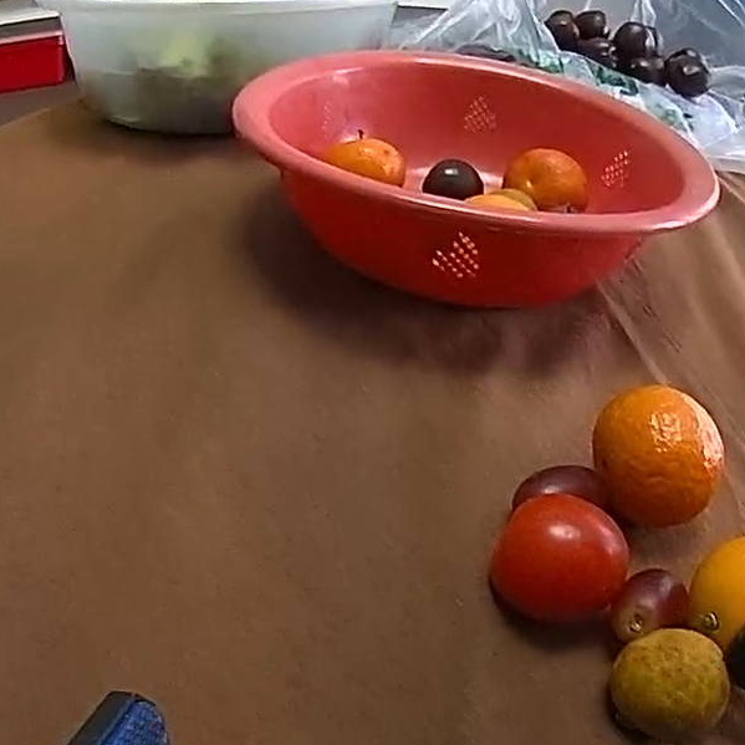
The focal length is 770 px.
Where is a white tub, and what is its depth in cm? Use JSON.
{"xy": [154, 65], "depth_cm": 31.9}
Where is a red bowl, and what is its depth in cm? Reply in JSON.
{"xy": [438, 105], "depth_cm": 35.0}
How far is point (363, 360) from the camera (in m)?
0.249
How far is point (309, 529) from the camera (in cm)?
19.7
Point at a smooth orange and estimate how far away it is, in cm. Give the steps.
Position in the image: (659, 447)
Endpoints: (630, 389), (689, 519)
Size in pixels = sqrt((689 - 630)^2 + (519 - 389)^2) = 143 px
Actual size: about 3.9 cm
Depth = focal length * actual size / size in pixels = 770 * 3.9 / 143 = 21.0 cm
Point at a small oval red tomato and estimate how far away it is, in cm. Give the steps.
Position in the image: (562, 554)
Endpoints: (504, 527), (615, 593)
Size in pixels = sqrt((615 - 504)^2 + (593 - 527)^2) = 129 px
Actual size: about 3.0 cm
Depth = focal length * actual size / size in pixels = 770 * 3.0 / 129 = 17.9 cm
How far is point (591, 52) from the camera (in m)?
0.434
